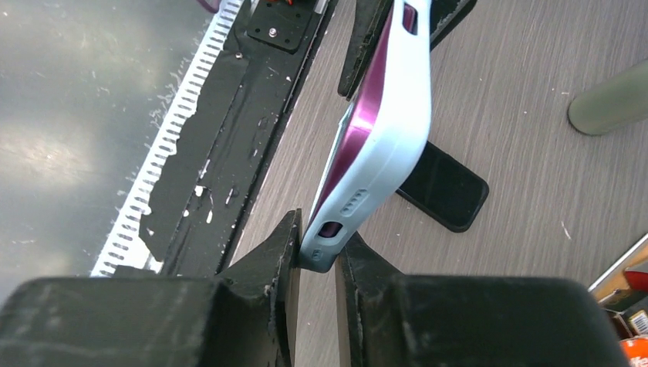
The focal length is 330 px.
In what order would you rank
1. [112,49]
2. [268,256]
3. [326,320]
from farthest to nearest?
[112,49] > [326,320] > [268,256]

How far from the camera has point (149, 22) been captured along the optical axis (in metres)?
0.424

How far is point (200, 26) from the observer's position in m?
0.428

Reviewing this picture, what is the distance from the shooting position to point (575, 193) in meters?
0.424

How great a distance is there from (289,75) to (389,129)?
1.245 feet

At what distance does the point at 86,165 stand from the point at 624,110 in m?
0.618

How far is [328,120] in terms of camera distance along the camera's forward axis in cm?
41.9

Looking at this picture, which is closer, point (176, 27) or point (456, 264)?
point (456, 264)

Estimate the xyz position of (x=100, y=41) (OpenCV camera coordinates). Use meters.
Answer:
(-0.279, -0.177, 0.414)

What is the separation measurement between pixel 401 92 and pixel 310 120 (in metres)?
0.349

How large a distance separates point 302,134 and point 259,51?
12.3 centimetres

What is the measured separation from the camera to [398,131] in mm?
73

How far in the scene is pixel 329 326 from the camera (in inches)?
14.70

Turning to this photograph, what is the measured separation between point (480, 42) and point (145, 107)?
44.6cm

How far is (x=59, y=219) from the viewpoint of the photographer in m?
0.371

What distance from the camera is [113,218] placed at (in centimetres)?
37.6

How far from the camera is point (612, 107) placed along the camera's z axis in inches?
15.05

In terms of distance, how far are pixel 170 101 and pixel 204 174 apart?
100 mm

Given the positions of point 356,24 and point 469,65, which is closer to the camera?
point 356,24

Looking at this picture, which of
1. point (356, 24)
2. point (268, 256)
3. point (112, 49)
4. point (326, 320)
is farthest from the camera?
point (112, 49)

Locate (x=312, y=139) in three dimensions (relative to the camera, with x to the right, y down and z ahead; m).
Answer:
(-0.015, -0.054, 0.413)

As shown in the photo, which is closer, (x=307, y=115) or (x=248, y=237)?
(x=248, y=237)

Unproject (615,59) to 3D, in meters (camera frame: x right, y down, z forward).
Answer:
(0.411, -0.175, 0.466)
